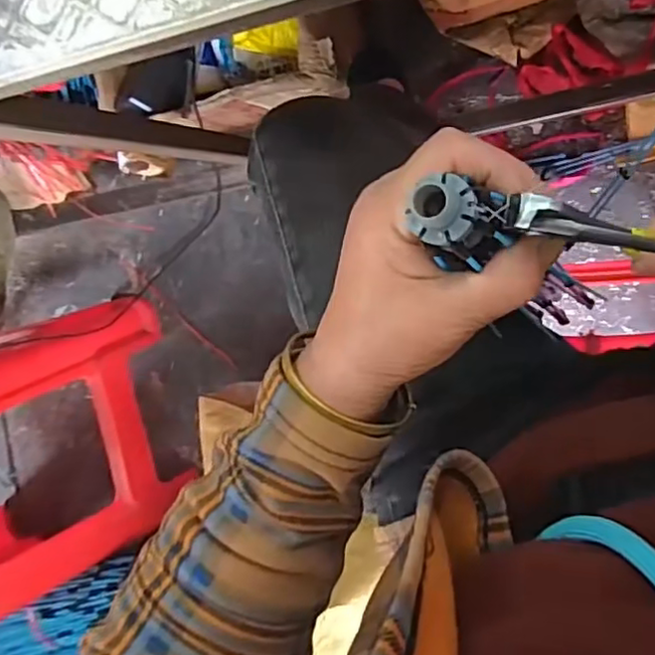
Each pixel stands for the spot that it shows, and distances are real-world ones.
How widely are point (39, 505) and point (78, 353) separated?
15.93 inches

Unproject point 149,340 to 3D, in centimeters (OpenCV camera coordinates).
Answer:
(-28.5, 0.0, 120.8)

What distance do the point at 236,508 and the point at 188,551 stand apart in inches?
1.13

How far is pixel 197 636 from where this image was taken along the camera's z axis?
0.31 metres

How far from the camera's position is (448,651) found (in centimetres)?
19.8

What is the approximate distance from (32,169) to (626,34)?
2.993ft

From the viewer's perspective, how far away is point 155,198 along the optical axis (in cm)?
103.3

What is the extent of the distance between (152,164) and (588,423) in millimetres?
860

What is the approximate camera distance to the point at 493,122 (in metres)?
0.83

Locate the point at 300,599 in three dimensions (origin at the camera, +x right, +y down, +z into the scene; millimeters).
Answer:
(-5, 114, 316)

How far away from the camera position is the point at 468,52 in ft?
2.98

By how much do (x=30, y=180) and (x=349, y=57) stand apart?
1.769ft

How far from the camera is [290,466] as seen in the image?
0.952ft

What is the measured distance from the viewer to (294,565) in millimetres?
308

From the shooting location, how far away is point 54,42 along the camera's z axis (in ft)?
0.94

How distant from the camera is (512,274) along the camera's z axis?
0.23m

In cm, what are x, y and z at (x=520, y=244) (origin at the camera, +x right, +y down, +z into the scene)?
(7.5, -3.3, 22.7)
